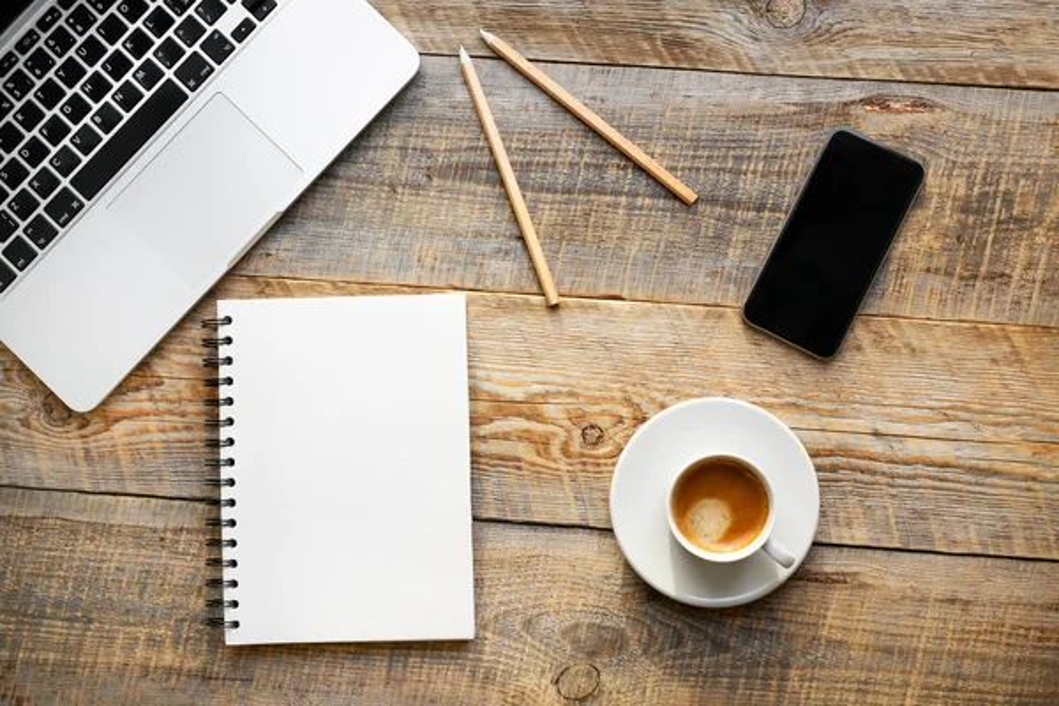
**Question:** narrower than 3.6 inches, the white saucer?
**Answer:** No

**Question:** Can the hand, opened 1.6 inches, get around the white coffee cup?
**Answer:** No

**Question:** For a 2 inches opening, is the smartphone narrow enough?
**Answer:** No

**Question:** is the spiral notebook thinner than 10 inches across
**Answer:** Yes

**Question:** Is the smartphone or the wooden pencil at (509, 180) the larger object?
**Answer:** The wooden pencil

